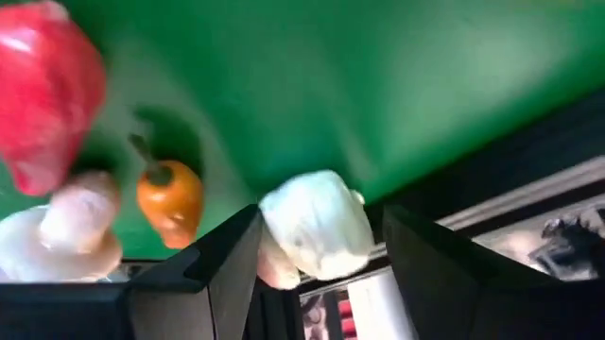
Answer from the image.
open gripper how much for the whitish garlic-like bulb? Roughly is fine. Answer in a sentence.

The estimated width of the whitish garlic-like bulb is 0.03 m.

